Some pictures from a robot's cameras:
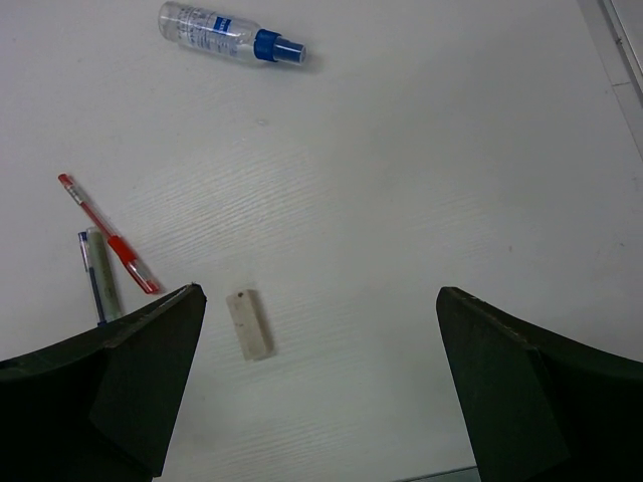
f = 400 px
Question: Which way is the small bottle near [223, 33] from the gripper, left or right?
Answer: left

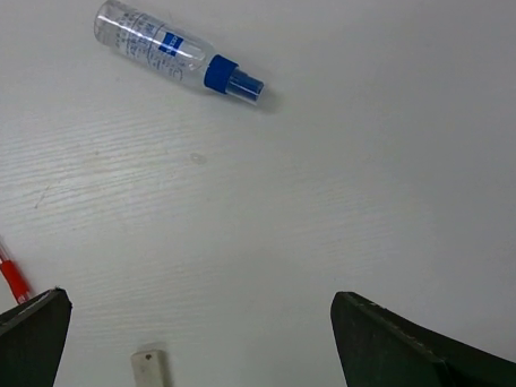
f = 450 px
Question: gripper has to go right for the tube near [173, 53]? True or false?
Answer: false

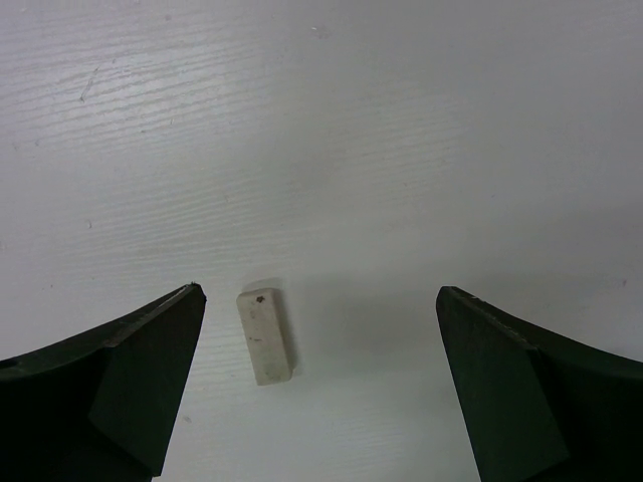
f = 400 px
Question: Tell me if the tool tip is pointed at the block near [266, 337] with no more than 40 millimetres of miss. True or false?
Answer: false

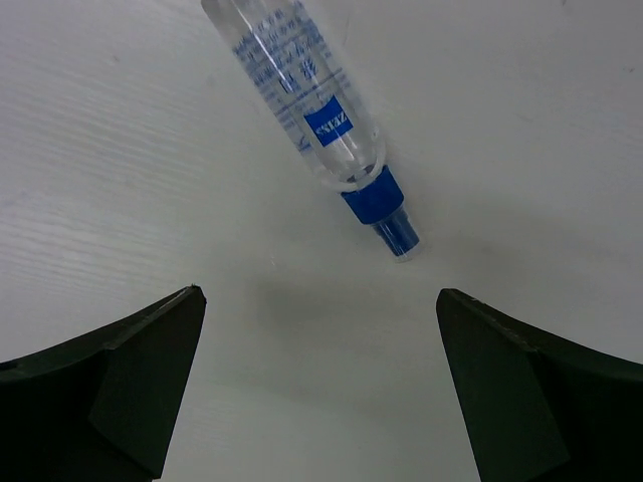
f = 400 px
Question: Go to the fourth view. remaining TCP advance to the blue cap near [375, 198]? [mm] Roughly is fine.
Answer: 35

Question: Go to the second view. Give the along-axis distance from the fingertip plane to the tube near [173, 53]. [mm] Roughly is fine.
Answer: 207

